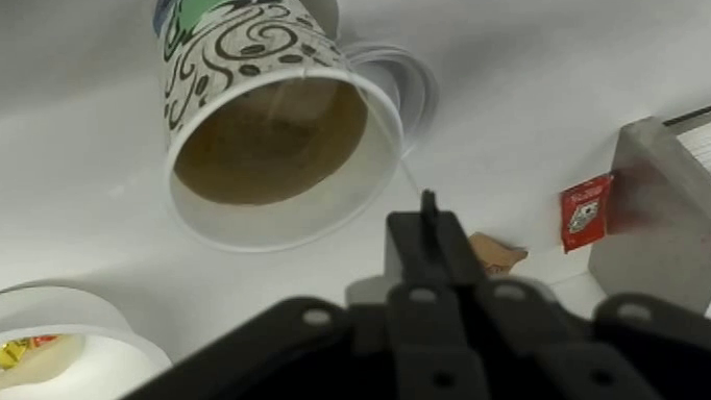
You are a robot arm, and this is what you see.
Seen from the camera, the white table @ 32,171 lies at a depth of 14.7 inches.
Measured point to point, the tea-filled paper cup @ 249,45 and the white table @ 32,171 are 7.0 inches apart.
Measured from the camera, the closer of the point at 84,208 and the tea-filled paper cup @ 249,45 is the tea-filled paper cup @ 249,45.
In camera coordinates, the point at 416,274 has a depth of 5.5 inches.
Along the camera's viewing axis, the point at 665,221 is 20.4 inches out.
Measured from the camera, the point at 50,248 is 16.4 inches away.
